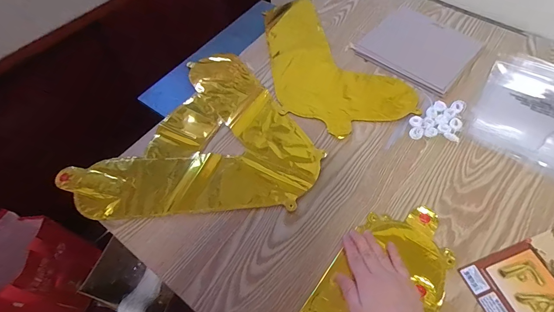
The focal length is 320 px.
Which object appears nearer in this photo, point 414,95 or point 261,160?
point 261,160

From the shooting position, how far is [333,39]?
2.244 feet

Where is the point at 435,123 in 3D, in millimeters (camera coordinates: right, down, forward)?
(271, -56, 553)

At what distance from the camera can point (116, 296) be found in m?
0.96

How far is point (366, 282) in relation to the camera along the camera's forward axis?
40.2 centimetres

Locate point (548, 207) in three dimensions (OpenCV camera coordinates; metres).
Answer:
(0.398, 0.075, 0.475)

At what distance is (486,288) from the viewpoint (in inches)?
16.51

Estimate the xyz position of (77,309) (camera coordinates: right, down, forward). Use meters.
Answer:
(-0.683, 0.527, 1.111)

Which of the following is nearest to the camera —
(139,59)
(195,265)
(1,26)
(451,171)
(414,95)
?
(195,265)

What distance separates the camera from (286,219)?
0.48 m

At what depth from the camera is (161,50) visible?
1.03m

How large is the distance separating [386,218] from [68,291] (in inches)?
40.67

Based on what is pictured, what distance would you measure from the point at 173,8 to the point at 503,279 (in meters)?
1.03

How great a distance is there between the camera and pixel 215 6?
1122mm

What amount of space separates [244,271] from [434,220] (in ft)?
0.92

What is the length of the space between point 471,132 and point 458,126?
0.02m

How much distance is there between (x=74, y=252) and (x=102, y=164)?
0.82 metres

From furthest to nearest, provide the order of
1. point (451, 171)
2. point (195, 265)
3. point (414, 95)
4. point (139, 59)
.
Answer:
point (139, 59) > point (414, 95) > point (451, 171) > point (195, 265)

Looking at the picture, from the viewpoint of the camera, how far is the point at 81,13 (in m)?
0.84

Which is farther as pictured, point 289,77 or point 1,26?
point 1,26

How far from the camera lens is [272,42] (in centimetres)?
68.5

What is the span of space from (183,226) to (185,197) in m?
0.04

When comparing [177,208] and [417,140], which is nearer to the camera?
[177,208]
